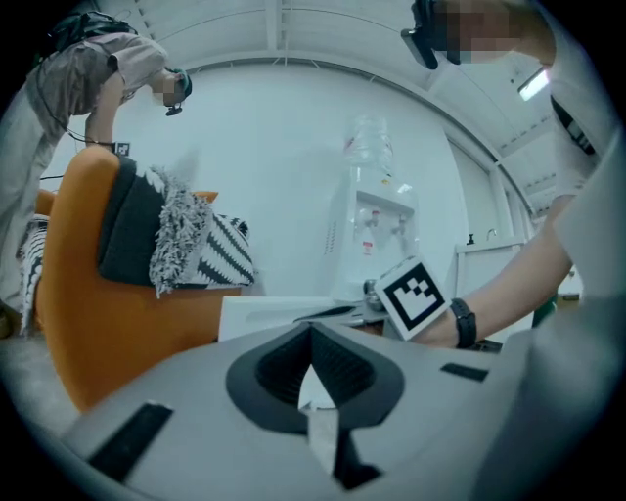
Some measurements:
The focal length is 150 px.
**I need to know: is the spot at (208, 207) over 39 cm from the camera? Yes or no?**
no

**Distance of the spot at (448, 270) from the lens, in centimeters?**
Close to 82.3 cm.

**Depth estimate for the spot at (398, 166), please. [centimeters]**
Maybe 88.4 cm.

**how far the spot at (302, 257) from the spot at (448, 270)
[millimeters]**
Straight line: 1021 mm.

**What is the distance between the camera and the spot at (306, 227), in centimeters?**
I'd estimate 74.7 cm.

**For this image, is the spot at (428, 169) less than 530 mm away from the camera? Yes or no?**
no

